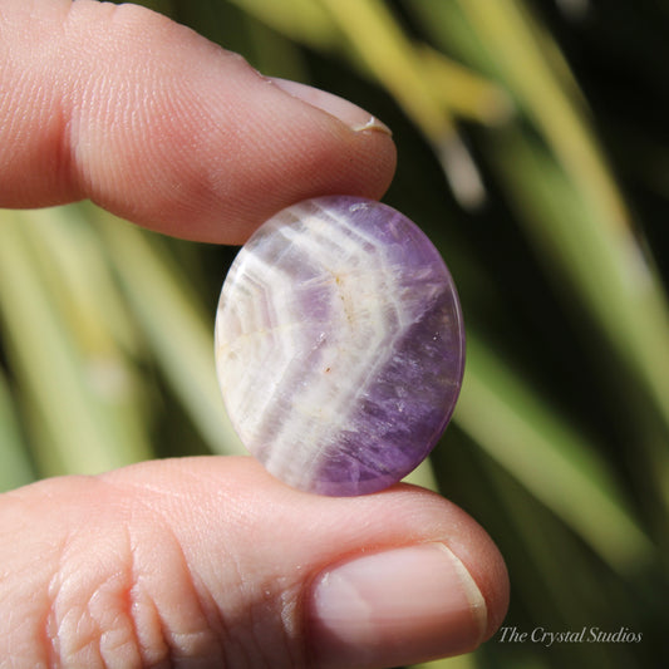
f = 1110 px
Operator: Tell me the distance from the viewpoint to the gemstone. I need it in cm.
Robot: 11.0 cm
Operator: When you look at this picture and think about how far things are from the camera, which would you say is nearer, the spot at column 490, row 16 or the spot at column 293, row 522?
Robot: The spot at column 293, row 522
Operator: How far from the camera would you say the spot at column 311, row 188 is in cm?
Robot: 12.3 cm
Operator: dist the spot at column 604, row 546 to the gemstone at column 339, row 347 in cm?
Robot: 5.6 cm
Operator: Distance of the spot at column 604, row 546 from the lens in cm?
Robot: 14.5 cm
